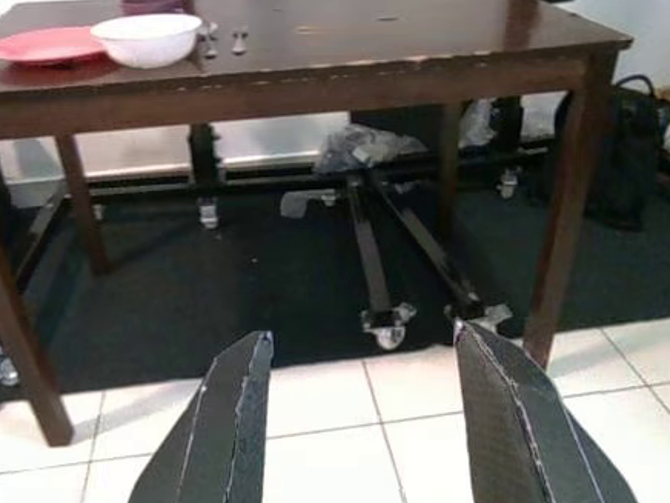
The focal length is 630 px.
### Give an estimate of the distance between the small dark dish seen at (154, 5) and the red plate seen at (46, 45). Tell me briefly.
About 171 millimetres.

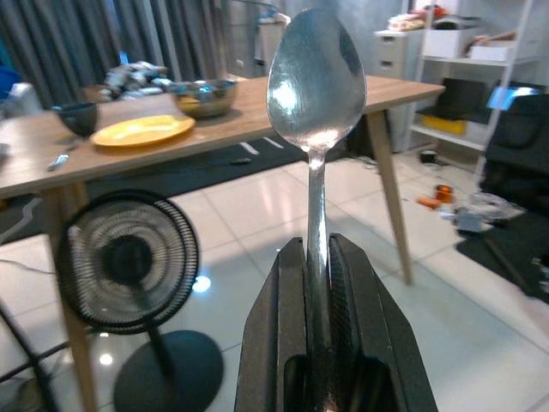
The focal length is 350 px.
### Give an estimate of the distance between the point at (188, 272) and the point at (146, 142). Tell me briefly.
About 297 millimetres.

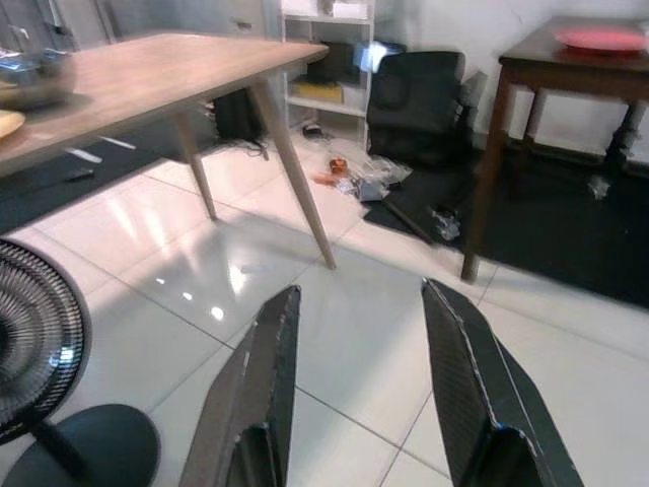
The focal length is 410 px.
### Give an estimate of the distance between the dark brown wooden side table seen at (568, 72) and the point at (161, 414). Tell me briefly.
About 1138 millimetres.

